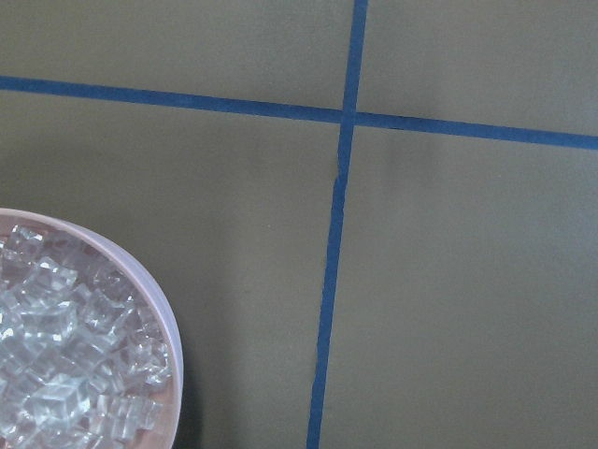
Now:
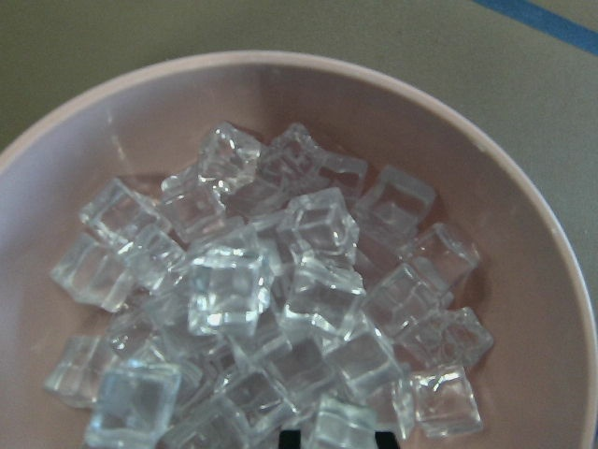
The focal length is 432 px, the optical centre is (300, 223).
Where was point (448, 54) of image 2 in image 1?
[137, 142]
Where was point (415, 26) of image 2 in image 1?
[111, 131]
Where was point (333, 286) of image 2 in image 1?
[54, 313]
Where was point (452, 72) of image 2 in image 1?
[144, 152]
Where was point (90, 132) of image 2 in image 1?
out of view
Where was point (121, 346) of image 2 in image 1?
out of view
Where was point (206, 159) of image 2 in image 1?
out of view
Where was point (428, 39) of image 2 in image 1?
[122, 136]
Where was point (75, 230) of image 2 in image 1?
out of view
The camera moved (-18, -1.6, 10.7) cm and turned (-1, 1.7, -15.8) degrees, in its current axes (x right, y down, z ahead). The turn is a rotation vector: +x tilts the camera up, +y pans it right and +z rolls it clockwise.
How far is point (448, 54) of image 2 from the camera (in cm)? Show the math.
Same point in image 1: (137, 142)
Lens distortion: small
With the camera's turn undone = (137, 142) rotated by (1, -1.7, 15.8) degrees = (151, 90)
Shift in x = 151 - 448 = -297 px
Pixels from centre = 151 - 300 = -149 px
Depth = (focal length × move right - pixels from centre × move ahead) / shift = (432 × (-18) - (-149) × 10.7) / (-297) = (-7776 - (-1594.3)) / (-297) = -6181.7 / (-297) = 20.8 cm
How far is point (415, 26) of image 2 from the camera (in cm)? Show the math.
Same point in image 1: (111, 131)
Lens distortion: small
With the camera's turn undone = (111, 131) rotated by (1, -1.7, 15.8) degrees = (129, 71)
Shift in x = 129 - 415 = -286 px
Pixels from centre = 129 - 300 = -171 px
Depth = (focal length × move right - pixels from centre × move ahead) / shift = (432 × (-18) - (-171) × 10.7) / (-286) = (-7776 - (-1829.7)) / (-286) = -5946.3 / (-286) = 20.8 cm
